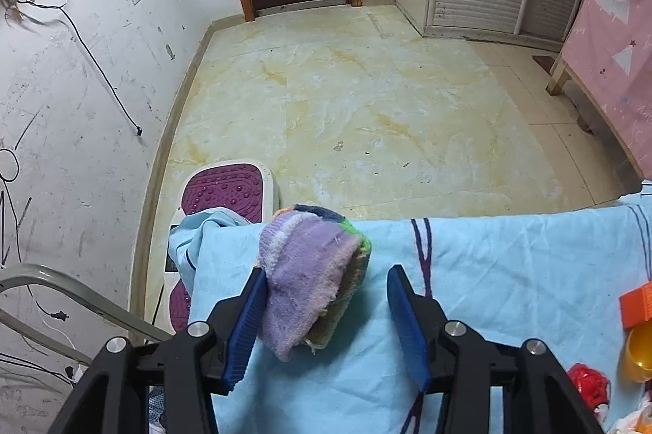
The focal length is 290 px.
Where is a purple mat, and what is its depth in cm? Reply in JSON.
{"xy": [226, 195], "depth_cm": 97.6}
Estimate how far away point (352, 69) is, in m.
1.39
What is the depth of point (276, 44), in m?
1.59
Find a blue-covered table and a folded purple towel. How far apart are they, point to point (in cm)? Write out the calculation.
Blue-covered table: pixel (511, 260), depth ≈ 13.0 cm
Folded purple towel: pixel (310, 279), depth ≈ 10.8 cm
Difference in the image plane ≈ 10.6 cm
Depth difference = 13.0 - 10.8 = 2.2 cm
Straight-line distance = √(difference in the image plane² + depth difference²) = √(10.6² + 2.2²) = 10.8 cm
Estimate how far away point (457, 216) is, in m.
0.95
